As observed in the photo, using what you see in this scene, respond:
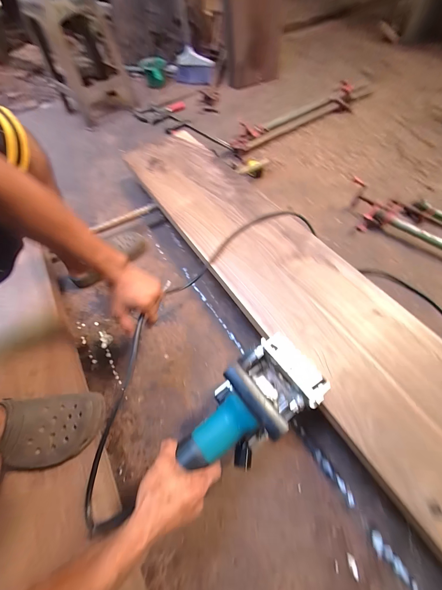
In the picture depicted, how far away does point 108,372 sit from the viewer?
61.0cm

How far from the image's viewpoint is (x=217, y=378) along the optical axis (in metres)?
0.575

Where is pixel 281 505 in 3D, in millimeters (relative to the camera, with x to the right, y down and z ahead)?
(119, 414, 457)

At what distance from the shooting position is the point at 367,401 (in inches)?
17.31

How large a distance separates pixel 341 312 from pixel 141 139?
135.4cm

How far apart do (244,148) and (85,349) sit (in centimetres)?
102.4

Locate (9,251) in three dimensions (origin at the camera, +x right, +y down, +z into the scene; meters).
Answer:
(-0.355, -0.073, 0.390)

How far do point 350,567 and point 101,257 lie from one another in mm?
696

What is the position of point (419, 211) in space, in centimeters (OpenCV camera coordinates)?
(68.6, -28.8, 80.4)

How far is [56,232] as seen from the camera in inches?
13.53

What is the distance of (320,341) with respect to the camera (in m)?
0.502

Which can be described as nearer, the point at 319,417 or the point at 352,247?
the point at 319,417

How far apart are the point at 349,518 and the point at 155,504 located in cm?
39.6

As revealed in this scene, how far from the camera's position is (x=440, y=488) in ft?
1.224

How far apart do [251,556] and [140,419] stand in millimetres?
332

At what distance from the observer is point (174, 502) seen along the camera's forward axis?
0.302 metres

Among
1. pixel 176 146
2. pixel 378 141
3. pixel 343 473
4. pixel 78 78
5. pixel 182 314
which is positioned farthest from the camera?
pixel 78 78

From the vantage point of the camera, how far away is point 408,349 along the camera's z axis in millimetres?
483

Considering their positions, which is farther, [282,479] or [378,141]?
[378,141]

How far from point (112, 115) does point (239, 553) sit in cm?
187.8

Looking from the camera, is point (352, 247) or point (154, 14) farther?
point (154, 14)

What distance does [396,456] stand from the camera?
394mm

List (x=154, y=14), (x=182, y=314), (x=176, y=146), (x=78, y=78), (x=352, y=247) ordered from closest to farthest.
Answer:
1. (x=182, y=314)
2. (x=352, y=247)
3. (x=176, y=146)
4. (x=78, y=78)
5. (x=154, y=14)
